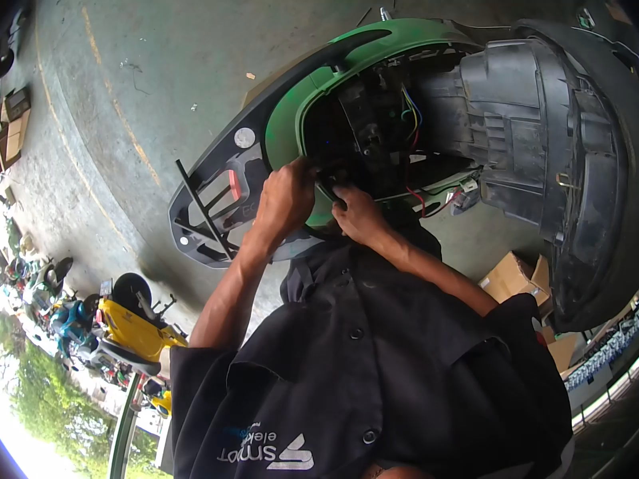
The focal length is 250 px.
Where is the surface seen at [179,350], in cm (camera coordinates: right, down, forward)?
(-19.5, 15.6, 27.6)

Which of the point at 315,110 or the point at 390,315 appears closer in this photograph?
the point at 390,315

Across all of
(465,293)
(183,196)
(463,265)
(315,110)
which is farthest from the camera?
(463,265)

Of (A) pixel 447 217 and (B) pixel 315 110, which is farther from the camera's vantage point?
(A) pixel 447 217

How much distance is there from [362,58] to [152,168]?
1540mm

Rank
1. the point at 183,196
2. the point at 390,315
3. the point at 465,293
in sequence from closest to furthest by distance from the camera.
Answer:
1. the point at 390,315
2. the point at 465,293
3. the point at 183,196

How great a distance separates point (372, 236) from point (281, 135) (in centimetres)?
23.5

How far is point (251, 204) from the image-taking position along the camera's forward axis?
39.1 cm

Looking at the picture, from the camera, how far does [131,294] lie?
175.5cm

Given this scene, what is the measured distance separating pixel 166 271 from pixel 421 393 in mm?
2384

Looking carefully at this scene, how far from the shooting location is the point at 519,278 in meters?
1.322

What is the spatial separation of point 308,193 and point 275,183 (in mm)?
46

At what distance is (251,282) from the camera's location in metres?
0.311

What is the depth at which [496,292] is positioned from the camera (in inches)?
64.96

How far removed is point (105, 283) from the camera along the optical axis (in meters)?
1.490

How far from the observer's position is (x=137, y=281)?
1.902m

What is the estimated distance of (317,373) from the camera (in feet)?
0.659

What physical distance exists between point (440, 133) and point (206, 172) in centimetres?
46.9

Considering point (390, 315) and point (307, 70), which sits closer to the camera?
point (390, 315)

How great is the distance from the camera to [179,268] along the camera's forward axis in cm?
190.7

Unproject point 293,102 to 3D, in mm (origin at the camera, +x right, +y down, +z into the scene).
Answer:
(-46, -239, 379)

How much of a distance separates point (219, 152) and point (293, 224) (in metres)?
0.167

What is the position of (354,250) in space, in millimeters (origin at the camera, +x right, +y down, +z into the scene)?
(58, 18, 402)
